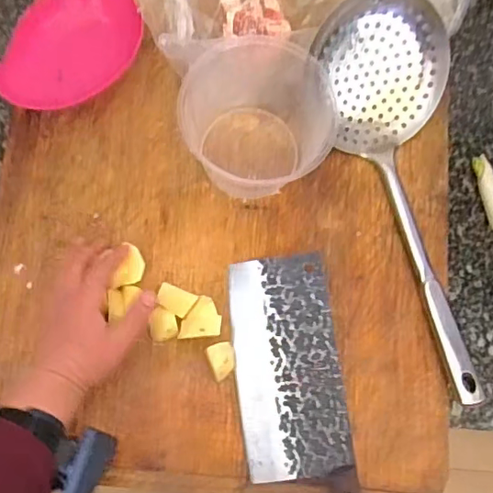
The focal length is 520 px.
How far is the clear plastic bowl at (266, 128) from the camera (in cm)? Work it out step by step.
Opposite edges: (254, 36), (254, 199)
Physical size: about 15.7 cm
Size in pixels = 199 - 36 = 163 px
Depth = focal length * physical size / size in pixels = 520 * 15.7 / 163 = 50.1 cm
